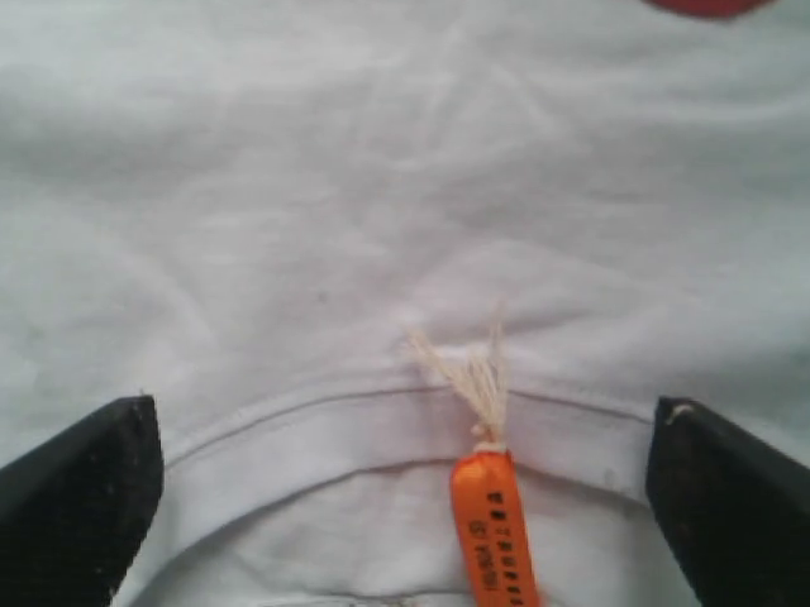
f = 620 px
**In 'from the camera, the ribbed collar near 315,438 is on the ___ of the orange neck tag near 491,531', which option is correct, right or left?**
left

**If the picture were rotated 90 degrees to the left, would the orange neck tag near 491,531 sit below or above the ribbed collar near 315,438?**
above

